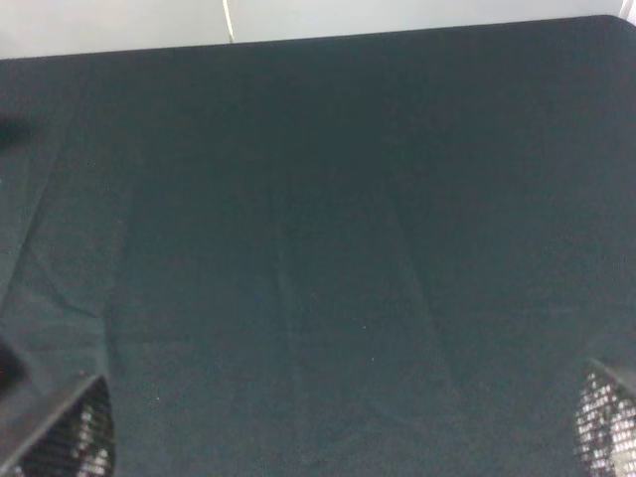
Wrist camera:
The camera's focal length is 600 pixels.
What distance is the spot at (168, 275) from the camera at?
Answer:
About 17.4 inches.
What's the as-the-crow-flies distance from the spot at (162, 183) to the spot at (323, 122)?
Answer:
About 6.1 inches apart.
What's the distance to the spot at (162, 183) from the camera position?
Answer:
I'd say 20.0 inches.
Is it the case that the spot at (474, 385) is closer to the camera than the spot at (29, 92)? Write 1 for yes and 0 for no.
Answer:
1
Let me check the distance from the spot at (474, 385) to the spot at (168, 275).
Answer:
That's roughly 9.0 inches.
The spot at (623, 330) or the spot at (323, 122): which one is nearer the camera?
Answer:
The spot at (623, 330), I think.
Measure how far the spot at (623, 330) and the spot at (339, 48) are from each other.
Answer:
It comes to 15.4 inches.
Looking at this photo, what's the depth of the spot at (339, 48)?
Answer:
Around 24.6 inches.
